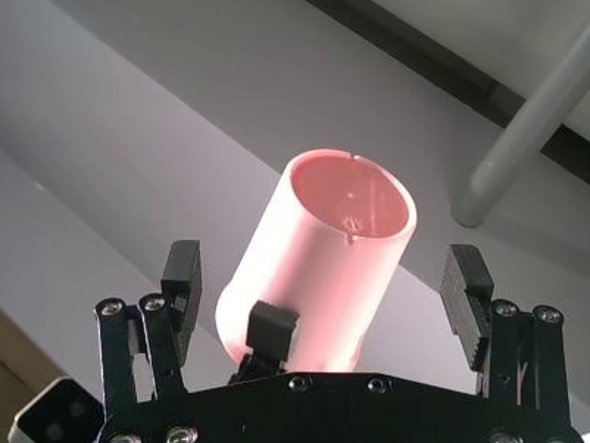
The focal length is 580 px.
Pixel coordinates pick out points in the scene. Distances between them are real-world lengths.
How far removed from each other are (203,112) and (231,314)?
1.913 ft

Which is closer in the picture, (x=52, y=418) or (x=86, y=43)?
(x=52, y=418)

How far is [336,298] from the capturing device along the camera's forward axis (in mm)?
222

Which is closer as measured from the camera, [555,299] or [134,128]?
[555,299]

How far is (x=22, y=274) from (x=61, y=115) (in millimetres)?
358

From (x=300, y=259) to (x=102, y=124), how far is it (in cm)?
83.3

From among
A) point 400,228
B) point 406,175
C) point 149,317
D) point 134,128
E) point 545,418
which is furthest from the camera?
point 134,128

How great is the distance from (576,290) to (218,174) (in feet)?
1.69

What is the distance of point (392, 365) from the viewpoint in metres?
0.85

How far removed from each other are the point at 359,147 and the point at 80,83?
470 millimetres

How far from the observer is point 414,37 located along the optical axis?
40.03 inches

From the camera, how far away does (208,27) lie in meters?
0.91

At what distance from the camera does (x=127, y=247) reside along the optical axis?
1.17m

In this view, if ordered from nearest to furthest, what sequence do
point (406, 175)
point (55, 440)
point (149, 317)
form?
1. point (149, 317)
2. point (55, 440)
3. point (406, 175)

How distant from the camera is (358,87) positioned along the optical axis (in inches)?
36.22

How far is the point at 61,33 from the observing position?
88.3cm

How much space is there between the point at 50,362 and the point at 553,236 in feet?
2.99

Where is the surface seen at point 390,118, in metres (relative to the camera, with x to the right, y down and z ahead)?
(0.148, -0.160, 0.895)

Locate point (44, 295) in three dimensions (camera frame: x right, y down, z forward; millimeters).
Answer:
(-499, 146, 1153)

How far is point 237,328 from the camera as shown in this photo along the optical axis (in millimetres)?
248

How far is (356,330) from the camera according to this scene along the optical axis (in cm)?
24.6

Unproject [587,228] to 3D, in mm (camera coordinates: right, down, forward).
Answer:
(432, 10, 862)

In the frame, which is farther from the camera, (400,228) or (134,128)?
(134,128)
